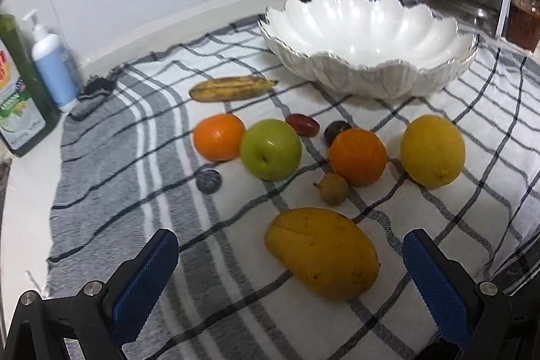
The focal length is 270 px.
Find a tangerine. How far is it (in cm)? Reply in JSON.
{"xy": [358, 153], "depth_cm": 19.6}
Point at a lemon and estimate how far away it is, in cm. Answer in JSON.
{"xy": [432, 155], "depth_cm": 17.9}
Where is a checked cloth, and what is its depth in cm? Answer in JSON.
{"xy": [235, 345], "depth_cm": 13.4}
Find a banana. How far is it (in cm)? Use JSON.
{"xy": [230, 87], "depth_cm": 29.3}
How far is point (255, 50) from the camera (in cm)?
40.3
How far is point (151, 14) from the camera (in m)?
0.420
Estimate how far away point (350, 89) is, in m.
0.262
